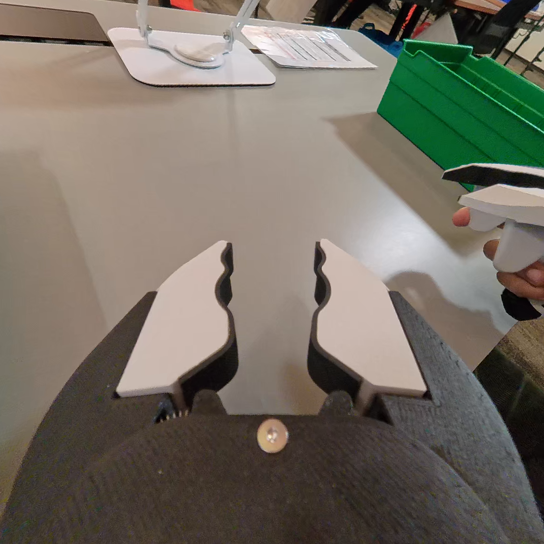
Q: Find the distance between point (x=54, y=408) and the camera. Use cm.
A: Approximately 6.1 cm
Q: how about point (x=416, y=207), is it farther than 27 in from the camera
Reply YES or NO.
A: NO
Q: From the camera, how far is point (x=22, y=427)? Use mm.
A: Approximately 142 mm
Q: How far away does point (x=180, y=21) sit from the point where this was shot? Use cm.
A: Approximately 45.9 cm
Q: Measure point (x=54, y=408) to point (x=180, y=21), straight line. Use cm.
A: Approximately 64.9 cm
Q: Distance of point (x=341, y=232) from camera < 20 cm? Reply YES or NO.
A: NO
